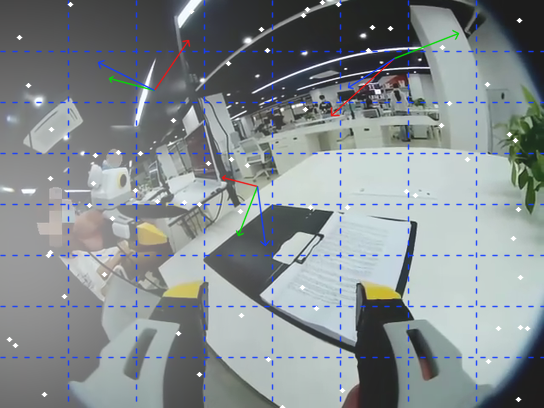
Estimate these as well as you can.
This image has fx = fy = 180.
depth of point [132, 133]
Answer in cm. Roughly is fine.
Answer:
roughly 122 cm
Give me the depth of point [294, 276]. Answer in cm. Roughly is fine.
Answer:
roughly 33 cm
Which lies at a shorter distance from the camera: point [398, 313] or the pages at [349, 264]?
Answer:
point [398, 313]
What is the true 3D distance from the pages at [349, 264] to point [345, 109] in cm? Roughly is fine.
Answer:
roughly 567 cm
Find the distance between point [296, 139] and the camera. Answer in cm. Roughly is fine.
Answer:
roughly 266 cm
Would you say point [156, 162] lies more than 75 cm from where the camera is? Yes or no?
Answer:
yes
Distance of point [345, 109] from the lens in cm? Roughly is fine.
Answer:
roughly 464 cm
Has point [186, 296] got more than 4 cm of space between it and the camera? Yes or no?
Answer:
yes
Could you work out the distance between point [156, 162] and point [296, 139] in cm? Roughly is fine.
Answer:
roughly 205 cm
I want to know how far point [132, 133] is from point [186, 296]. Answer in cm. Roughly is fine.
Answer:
roughly 197 cm
